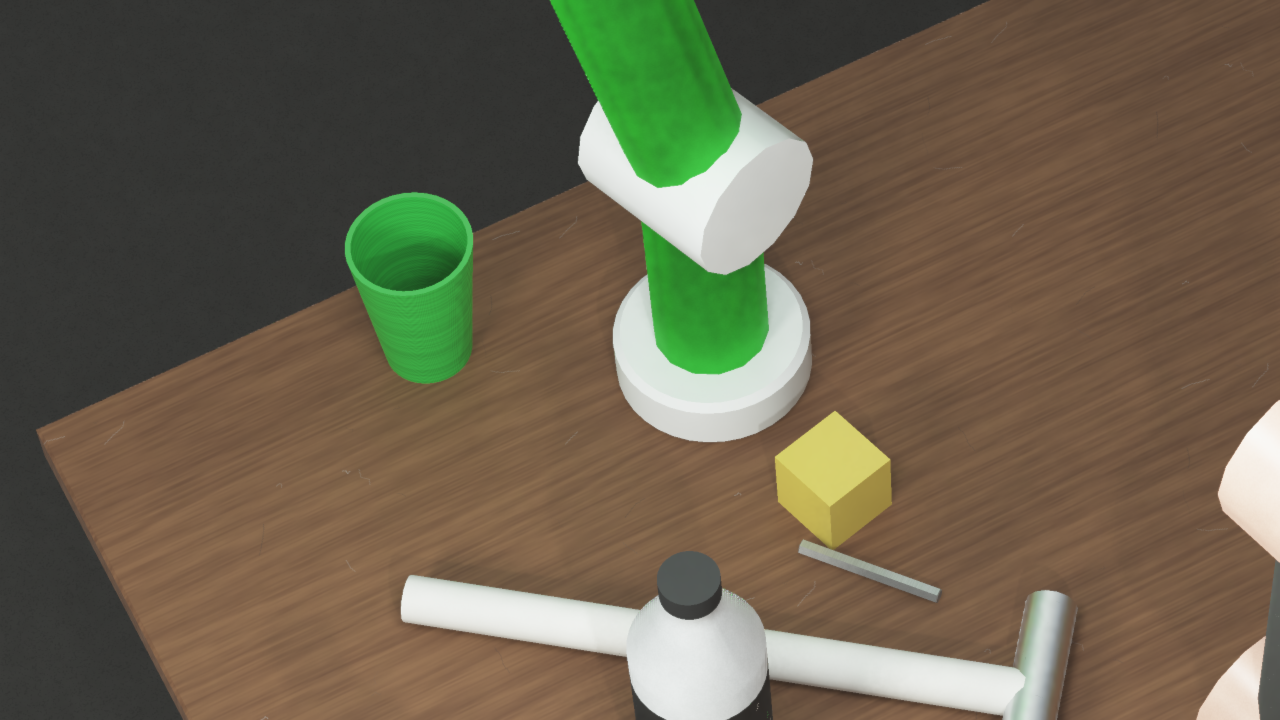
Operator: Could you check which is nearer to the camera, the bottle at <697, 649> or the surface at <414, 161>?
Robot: Comparing the bottle at <697, 649> with the surface at <414, 161>, the nearer to the camera is the bottle at <697, 649>.
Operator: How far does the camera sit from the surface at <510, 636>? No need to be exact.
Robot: Measured from the camera, the surface at <510, 636> is 2.1m away.
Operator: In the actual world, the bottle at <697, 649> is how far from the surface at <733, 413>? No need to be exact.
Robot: In the real scene, the bottle at <697, 649> and the surface at <733, 413> are separated by 0.3m, point to point.
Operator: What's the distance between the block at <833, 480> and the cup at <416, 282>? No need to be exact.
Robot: The vector from the block at <833, 480> to the cup at <416, 282> has a length of 0.3m.
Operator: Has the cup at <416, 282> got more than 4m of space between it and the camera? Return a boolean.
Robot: false
